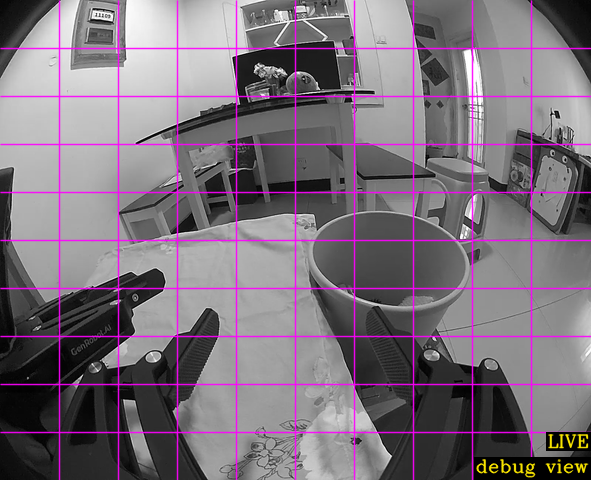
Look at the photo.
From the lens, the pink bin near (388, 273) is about 38.9 centimeters away.
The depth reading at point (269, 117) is 62.9 centimeters.
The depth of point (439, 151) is 246.9 centimeters.
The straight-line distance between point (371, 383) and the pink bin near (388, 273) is 20.5 centimeters.
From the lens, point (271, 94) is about 88.0 centimeters away.
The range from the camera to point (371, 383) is 33.9 centimeters.
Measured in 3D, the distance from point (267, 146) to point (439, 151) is 240.2 centimeters.
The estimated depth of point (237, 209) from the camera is 184.3 centimeters.
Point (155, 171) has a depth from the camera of 124.6 centimeters.
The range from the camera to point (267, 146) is 177.4 centimeters.
